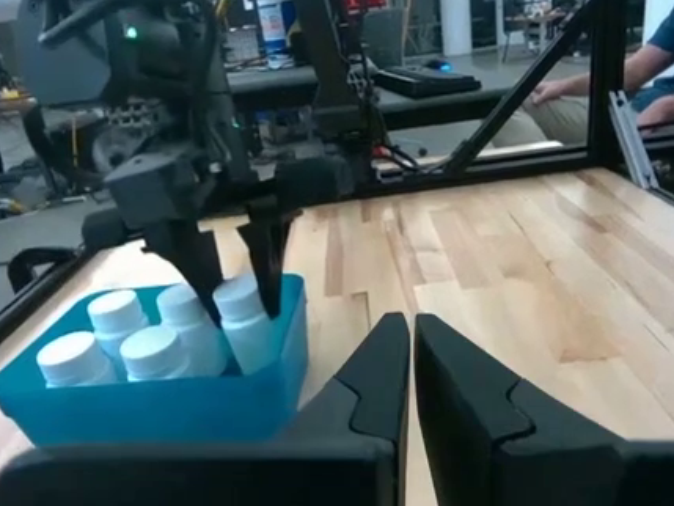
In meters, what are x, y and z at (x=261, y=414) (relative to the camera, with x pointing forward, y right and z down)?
(0.311, -0.045, 0.097)

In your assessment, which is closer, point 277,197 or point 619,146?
point 277,197

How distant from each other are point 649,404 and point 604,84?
550mm

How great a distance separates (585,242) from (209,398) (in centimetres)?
40.9

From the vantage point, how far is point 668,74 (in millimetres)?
1566

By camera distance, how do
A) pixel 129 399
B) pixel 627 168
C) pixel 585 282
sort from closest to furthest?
pixel 129 399, pixel 585 282, pixel 627 168

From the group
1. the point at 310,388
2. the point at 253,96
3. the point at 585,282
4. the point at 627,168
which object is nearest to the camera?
the point at 310,388

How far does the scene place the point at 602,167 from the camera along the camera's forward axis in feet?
2.394

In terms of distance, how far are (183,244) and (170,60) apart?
11.9 cm

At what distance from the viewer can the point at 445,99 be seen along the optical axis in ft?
3.635

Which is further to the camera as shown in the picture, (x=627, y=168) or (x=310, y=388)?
(x=627, y=168)

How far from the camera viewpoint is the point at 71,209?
3.796 meters

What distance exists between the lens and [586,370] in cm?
34.7

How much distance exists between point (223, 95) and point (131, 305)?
0.554 feet

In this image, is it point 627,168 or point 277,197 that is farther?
point 627,168

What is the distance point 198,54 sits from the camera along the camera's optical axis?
31.3 centimetres

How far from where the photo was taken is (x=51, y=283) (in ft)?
2.004

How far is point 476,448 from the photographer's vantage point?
0.064 meters

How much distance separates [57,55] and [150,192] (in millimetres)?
80

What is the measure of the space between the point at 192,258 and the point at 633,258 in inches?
15.79

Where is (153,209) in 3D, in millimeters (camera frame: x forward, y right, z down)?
(299, -106, -25)

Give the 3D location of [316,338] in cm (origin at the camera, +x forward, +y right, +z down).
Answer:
(43.4, -1.7, 7.2)

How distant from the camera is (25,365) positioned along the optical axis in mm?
355
